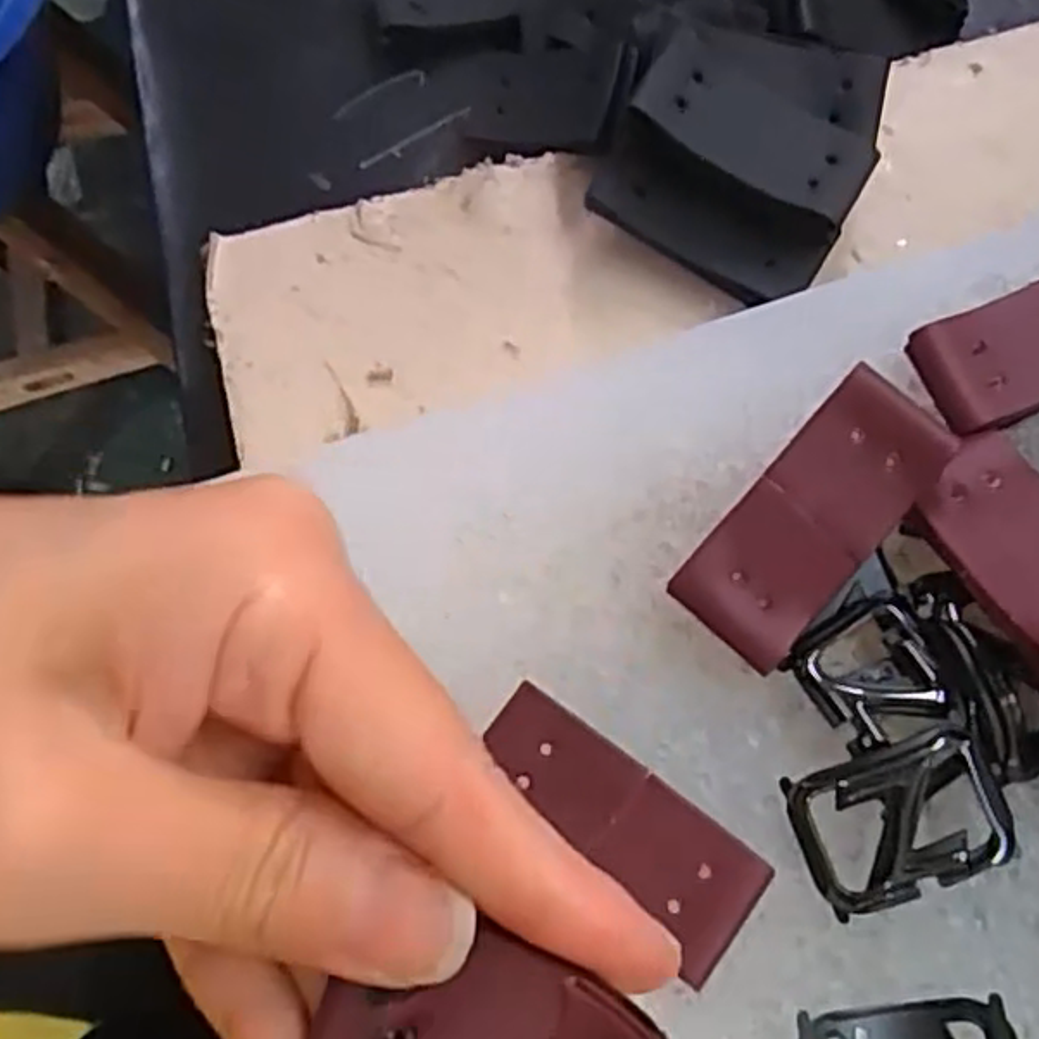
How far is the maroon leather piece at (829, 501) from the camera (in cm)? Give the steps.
Edges: (917, 403), (715, 635)
Real size ≈ 6.3 cm
Size in pixels = √((917 − 715)² + (635 − 403)²) = 308 px
Focal length ≈ 1040 px
Distance from the camera = focal length × real size / size in pixels = 1040 × 6.3 / 308 = 21.3 cm
